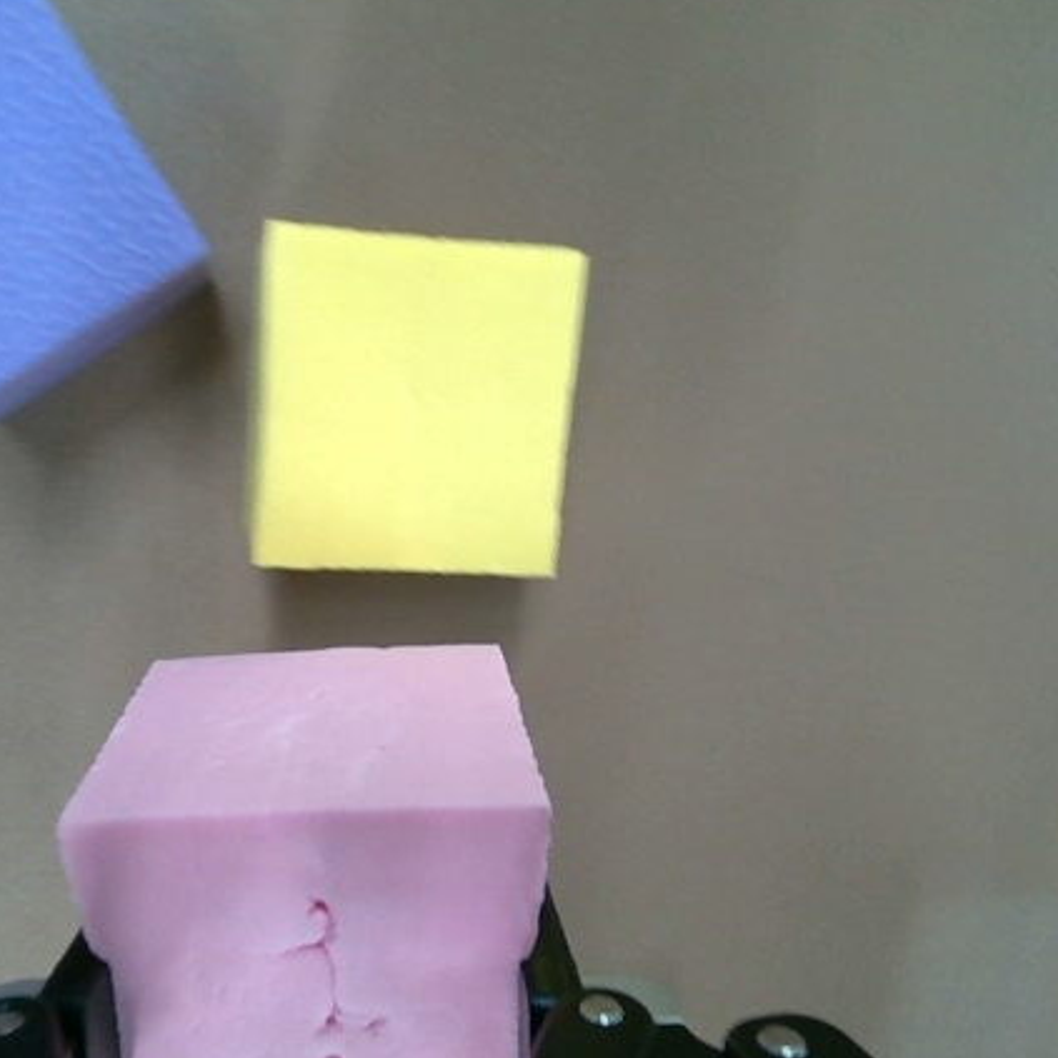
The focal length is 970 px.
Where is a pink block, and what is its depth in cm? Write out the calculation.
Position in the image: (303, 836)
Opposite edges: (81, 904), (539, 904)
Size in the image = 539 − 81 = 458 px
True size ≈ 5.7 cm
Distance = focal length × true size ÷ size in the image = 970 × 5.7 ÷ 458 = 12.1 cm
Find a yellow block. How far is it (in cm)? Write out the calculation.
Position in the image: (421, 356)
Opposite edges: (397, 568), (427, 239)
Size in the image = √((427 − 397)² + (568 − 239)²) = 330 px
True size ≈ 6.0 cm
Distance = focal length × true size ÷ size in the image = 970 × 6.0 ÷ 330 = 17.6 cm
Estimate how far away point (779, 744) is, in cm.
27.4
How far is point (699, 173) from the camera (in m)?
0.24
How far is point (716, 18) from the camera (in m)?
0.23
